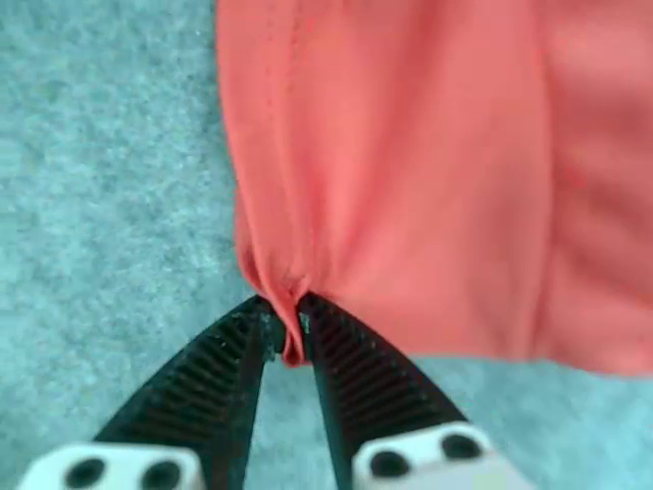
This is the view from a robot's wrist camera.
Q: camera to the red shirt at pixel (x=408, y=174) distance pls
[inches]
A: 5 inches
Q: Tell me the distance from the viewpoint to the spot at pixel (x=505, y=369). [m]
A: 0.16 meters
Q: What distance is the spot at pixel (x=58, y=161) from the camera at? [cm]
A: 12 centimeters
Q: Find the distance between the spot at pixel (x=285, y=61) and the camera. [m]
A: 0.11 meters
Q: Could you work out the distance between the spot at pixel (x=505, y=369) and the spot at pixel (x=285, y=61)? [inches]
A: 5 inches
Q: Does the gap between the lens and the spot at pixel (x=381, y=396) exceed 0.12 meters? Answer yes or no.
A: no
